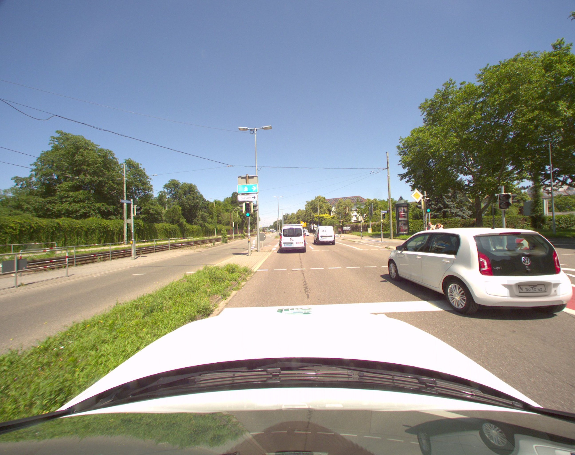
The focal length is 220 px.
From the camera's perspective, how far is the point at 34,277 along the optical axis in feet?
25.9

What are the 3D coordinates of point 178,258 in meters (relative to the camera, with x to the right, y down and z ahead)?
(-7.03, 1.96, 13.43)

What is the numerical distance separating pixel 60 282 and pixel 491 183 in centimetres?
3424

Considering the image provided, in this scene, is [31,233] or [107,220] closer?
[31,233]

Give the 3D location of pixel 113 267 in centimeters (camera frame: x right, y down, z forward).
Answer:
(-830, 189, 1002)

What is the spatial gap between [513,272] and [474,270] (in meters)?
0.45

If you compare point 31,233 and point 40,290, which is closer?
point 40,290

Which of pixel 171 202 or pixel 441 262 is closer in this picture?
pixel 441 262

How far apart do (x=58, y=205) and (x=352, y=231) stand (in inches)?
1988

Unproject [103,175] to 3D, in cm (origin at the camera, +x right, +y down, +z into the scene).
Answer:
(-2458, -655, 2809)

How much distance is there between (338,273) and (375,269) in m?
1.58

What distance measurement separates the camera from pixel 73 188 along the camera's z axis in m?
27.7

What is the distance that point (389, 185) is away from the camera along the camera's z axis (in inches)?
1056

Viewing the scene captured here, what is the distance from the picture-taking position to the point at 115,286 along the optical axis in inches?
251

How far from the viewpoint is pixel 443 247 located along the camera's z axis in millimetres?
4362

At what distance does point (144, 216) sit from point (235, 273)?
127 ft

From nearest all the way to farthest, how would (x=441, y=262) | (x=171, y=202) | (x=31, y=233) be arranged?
(x=441, y=262), (x=31, y=233), (x=171, y=202)

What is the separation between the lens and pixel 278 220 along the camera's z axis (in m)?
39.5

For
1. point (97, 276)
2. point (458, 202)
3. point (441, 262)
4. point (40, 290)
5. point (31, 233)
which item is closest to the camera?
point (441, 262)

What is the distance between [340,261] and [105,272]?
32.8 ft

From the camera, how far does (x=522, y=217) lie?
3939cm

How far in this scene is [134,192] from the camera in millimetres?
29579

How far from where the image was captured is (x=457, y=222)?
41.0 m
